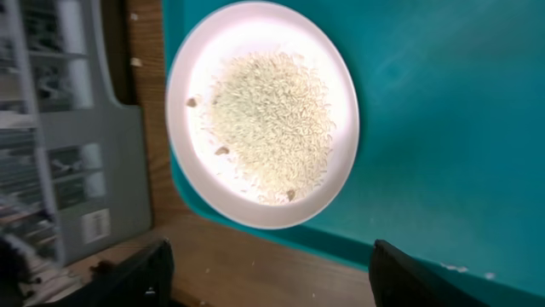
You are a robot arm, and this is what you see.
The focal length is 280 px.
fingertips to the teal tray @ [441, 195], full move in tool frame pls right by 11.9 cm; down by 3.5 cm; forward by 9.0 cm
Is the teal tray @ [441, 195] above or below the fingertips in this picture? above
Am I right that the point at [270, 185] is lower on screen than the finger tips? no
